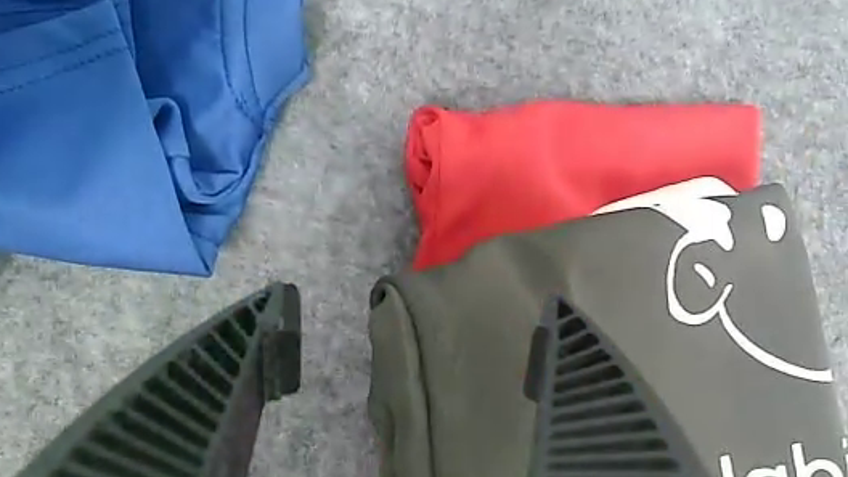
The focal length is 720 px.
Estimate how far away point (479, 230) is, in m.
0.237
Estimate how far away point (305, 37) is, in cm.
26.1
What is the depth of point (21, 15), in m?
0.219
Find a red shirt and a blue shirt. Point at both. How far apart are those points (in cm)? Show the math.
Red shirt: pixel (577, 166), depth ≈ 25.8 cm
Blue shirt: pixel (63, 108), depth ≈ 21.3 cm
Offset in the image plane ≈ 16.6 cm
Depth offset = 25.8 - 21.3 = 4.5 cm
Distance = sqrt(offset in the image plane^2 + depth offset^2) = sqrt(16.6^2 + 4.5^2) = 17.2 cm
